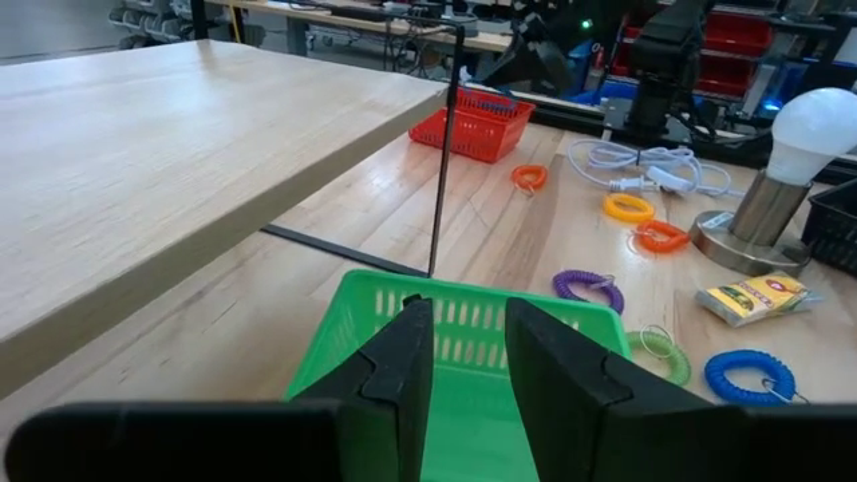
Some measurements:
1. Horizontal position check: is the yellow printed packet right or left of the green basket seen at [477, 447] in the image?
right
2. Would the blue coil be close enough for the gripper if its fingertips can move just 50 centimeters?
yes
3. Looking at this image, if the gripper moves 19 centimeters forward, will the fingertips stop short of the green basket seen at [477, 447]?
no
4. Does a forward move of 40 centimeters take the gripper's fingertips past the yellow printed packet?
yes
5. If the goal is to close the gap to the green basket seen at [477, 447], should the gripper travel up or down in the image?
down
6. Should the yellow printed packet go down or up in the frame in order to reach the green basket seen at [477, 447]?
down
